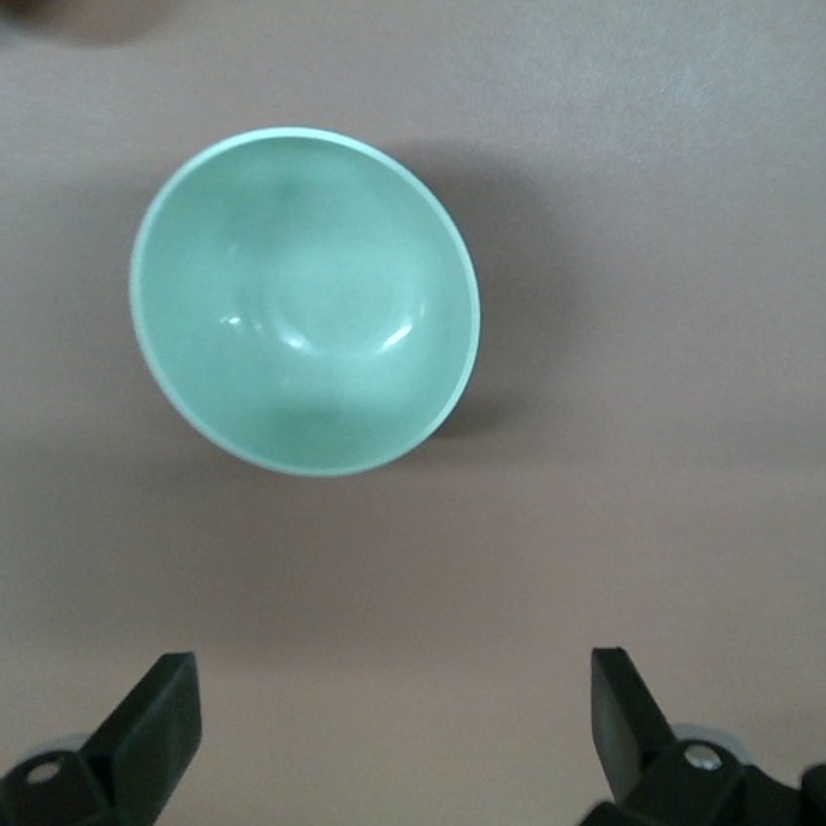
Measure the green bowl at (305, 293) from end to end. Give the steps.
Physical span ≈ 13.5 cm
Endpoints: (176, 174), (433, 430)
Apparent span = √((433 − 176)² + (430 − 174)²) = 363 px
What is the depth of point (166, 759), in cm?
13.1
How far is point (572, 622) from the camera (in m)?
0.36
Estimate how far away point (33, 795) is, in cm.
9.7
